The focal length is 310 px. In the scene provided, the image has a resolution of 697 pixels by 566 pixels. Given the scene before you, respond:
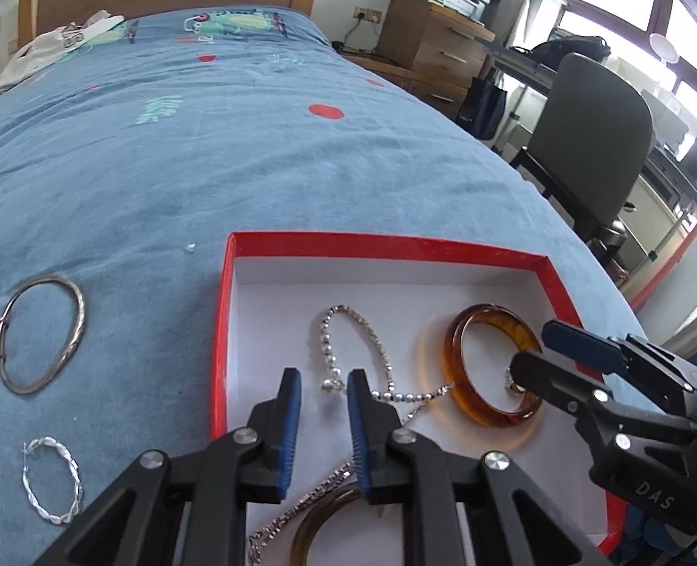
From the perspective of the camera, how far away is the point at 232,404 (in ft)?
0.37

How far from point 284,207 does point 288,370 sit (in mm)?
117

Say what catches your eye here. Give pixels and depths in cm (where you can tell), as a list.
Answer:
- amber bangle (489,416)
- darker brown bangle (309,551)
- silver bead chain (364,331)
- red box (379,240): 15.6 cm
- silver bangle (39,333)
- twisted silver hoop (53,481)

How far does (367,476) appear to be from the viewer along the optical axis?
67mm

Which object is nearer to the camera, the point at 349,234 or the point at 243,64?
the point at 349,234

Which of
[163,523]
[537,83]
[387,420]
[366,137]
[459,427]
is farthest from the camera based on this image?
[537,83]

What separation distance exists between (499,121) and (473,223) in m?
1.61

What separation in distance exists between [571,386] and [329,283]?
0.431 ft

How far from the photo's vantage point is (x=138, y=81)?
0.32m

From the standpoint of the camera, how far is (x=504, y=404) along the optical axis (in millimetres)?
145

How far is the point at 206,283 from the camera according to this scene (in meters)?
0.14

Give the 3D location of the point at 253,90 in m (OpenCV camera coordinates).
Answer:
(-0.123, -0.263, 0.344)

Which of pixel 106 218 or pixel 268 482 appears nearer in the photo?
pixel 268 482

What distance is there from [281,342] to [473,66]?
1.89 m

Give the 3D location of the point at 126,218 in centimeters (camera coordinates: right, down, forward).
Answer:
(-13.7, -4.2, 15.2)

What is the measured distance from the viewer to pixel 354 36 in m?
1.35

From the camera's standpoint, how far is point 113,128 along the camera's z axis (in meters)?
0.22

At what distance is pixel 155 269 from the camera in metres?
0.14
